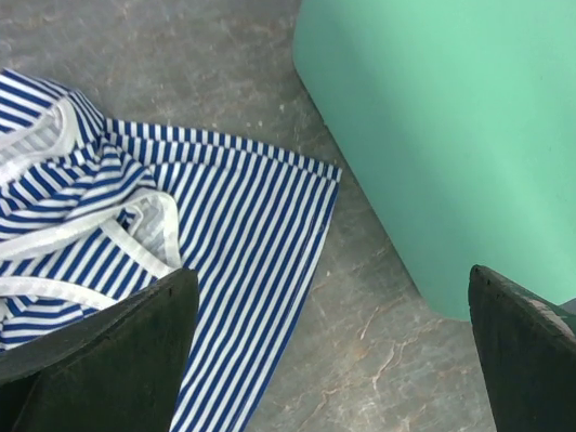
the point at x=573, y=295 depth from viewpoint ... 25.1cm.
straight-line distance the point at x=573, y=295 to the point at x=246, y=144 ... 28.4cm.
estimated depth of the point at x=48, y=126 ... 33.8cm.
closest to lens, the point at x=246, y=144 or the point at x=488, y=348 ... The point at x=488, y=348.
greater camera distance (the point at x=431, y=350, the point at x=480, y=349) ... The point at x=431, y=350.
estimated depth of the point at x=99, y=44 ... 41.6cm.
